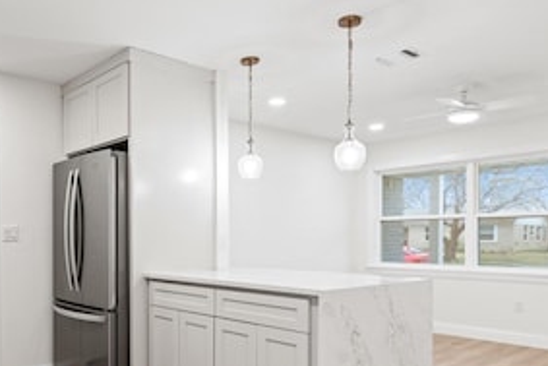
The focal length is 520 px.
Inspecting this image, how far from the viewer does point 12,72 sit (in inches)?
153

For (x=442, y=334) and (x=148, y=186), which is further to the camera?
(x=442, y=334)

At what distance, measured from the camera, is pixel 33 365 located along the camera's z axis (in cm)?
375

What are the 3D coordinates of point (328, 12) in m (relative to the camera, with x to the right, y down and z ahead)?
(0.28, -0.97, 3.31)

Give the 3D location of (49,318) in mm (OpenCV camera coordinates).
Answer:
(-1815, 1092, 3901)

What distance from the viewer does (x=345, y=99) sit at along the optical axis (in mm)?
5282

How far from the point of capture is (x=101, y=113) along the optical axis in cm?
377

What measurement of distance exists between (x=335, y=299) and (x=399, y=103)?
132 inches

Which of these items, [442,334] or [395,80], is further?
[442,334]

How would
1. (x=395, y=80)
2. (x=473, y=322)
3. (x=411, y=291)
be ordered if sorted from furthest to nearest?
1. (x=473, y=322)
2. (x=395, y=80)
3. (x=411, y=291)

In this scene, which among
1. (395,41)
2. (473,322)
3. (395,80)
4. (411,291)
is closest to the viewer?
(411,291)

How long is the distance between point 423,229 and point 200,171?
392cm

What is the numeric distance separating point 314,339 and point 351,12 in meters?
1.94

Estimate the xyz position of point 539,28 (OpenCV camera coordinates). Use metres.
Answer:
(1.62, -0.93, 3.79)

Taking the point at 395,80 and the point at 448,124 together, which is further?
the point at 448,124

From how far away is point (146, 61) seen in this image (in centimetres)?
368

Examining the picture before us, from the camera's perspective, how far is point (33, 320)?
3.81 m

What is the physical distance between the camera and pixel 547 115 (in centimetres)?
603

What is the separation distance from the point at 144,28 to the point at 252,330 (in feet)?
6.42

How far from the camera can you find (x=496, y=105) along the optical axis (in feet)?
18.2

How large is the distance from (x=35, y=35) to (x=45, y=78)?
84cm

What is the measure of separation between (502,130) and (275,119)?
2.44 m

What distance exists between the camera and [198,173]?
3.94 metres
